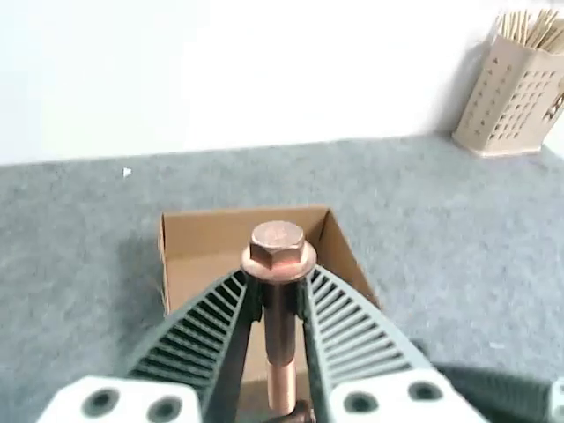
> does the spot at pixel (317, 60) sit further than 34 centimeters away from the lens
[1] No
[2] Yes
2
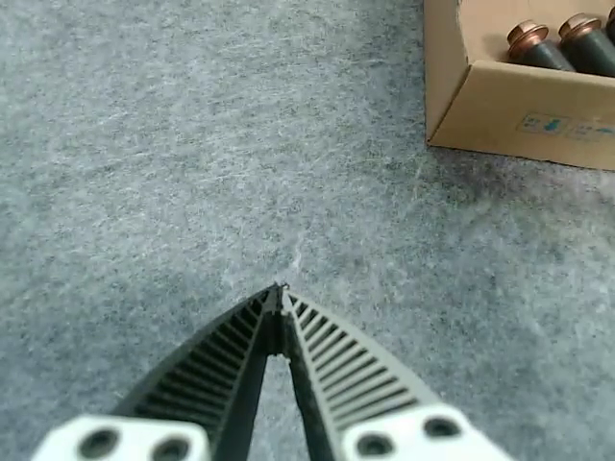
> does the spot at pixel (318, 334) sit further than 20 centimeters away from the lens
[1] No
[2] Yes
1
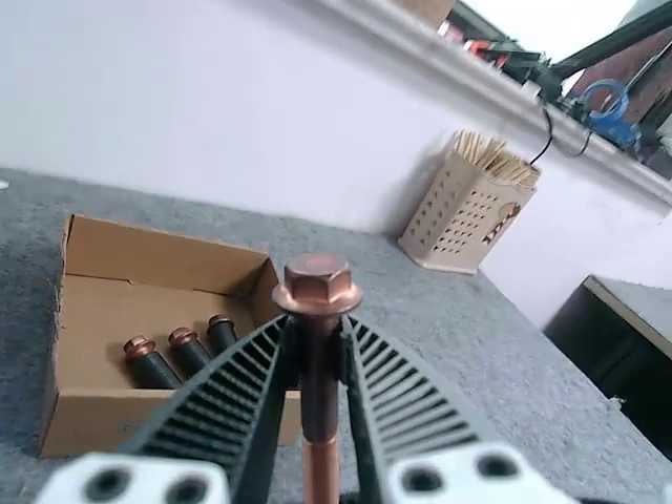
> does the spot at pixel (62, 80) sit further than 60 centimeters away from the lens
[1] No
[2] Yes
1
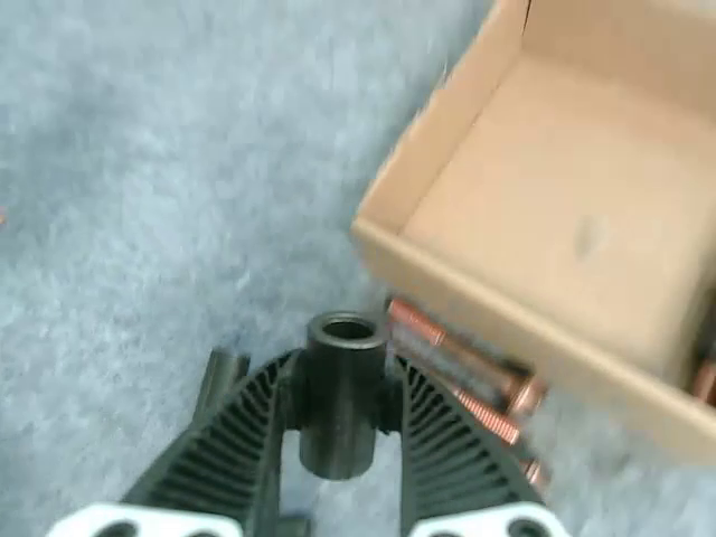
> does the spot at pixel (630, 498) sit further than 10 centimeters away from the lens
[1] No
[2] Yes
2
